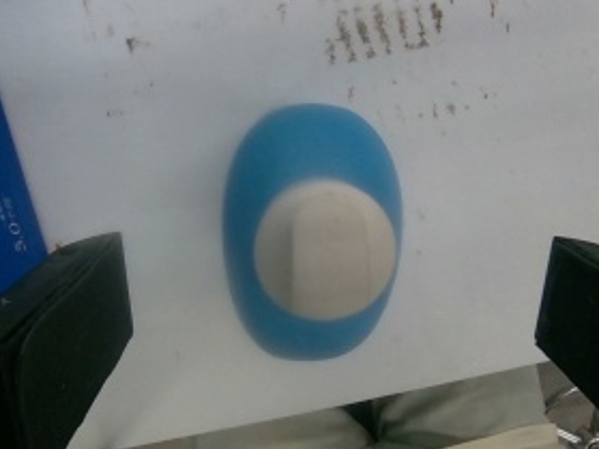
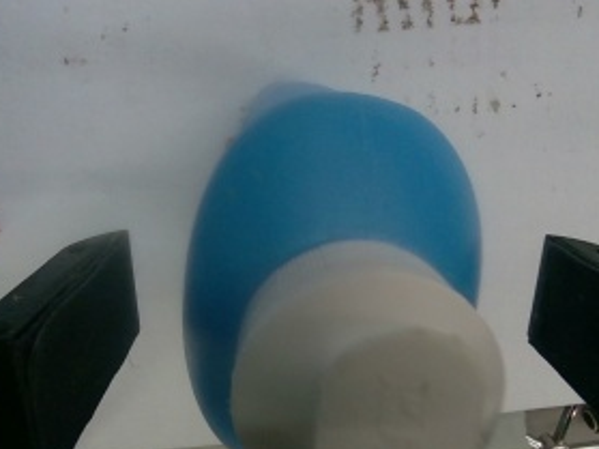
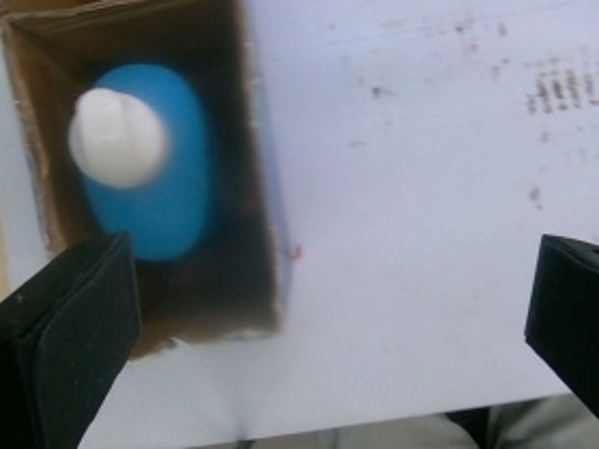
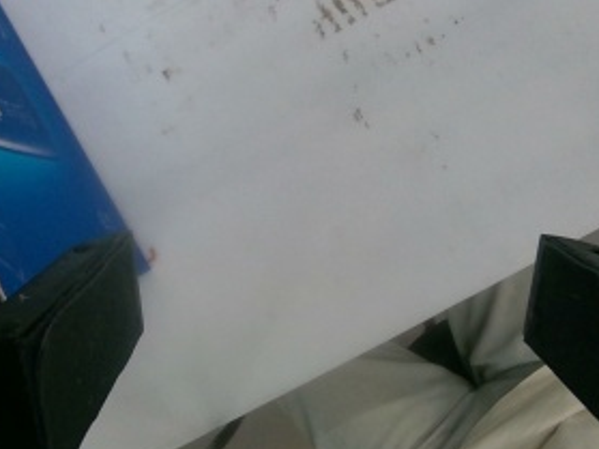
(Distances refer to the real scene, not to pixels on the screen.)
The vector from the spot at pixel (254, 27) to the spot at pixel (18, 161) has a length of 187 mm.
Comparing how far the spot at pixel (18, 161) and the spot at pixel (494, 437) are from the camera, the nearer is the spot at pixel (18, 161).
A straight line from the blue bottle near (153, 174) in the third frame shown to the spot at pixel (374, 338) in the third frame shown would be 253 mm long.
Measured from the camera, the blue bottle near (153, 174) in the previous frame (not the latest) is 171 mm away.
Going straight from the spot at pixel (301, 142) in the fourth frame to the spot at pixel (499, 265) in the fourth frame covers 176 mm.
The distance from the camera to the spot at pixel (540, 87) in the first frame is 291 mm.
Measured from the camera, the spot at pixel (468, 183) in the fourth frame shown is 352 mm away.
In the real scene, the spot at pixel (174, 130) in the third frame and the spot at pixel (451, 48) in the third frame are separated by 252 mm, point to point.
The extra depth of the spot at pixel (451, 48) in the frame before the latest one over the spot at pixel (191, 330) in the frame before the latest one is 133 mm.
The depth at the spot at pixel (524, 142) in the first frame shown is 298 mm.
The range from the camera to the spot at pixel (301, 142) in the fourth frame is 348 mm.
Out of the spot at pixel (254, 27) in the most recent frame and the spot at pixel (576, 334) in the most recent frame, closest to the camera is the spot at pixel (576, 334) in the most recent frame.
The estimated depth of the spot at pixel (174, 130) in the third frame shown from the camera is 182 mm.
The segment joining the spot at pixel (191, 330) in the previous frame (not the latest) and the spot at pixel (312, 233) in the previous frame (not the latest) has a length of 162 mm.
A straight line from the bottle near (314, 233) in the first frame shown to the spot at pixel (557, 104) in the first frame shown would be 263 mm long.
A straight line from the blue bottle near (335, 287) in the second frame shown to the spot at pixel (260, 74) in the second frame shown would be 189 mm long.
